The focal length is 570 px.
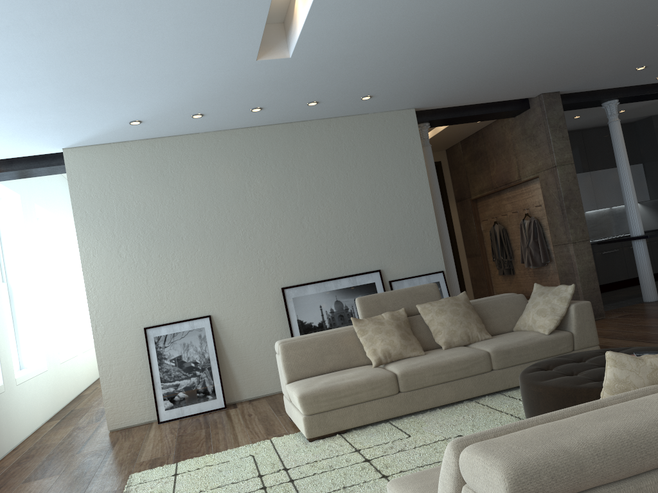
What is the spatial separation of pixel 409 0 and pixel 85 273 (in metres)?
4.17

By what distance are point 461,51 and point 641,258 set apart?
4638mm

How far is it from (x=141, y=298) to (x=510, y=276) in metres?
5.70

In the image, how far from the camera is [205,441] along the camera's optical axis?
479cm

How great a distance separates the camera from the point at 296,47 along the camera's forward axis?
176 inches

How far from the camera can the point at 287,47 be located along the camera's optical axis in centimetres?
467

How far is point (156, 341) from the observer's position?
600 centimetres

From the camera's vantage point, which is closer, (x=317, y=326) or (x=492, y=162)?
(x=317, y=326)

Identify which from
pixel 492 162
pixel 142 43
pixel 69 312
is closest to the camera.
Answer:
pixel 142 43

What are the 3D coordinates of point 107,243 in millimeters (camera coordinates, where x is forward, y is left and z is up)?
(6015, 2337, 31)

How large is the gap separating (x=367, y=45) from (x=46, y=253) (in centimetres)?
729

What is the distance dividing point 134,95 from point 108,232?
1.76 meters

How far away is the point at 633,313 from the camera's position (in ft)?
23.8

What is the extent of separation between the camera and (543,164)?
24.8 feet

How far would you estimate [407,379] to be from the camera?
4325mm

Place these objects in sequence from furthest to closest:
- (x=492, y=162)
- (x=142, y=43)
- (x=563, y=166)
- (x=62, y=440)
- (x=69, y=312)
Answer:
(x=69, y=312) → (x=492, y=162) → (x=563, y=166) → (x=62, y=440) → (x=142, y=43)

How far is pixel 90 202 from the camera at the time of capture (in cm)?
601

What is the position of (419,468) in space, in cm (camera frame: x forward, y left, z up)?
(325, -51, -126)

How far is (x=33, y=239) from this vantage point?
8021 mm

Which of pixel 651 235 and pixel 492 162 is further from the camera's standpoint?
pixel 492 162

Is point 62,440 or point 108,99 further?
point 62,440

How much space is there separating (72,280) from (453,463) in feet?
36.8

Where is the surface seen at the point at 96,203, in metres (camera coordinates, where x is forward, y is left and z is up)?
(6.02, 2.46, 0.45)
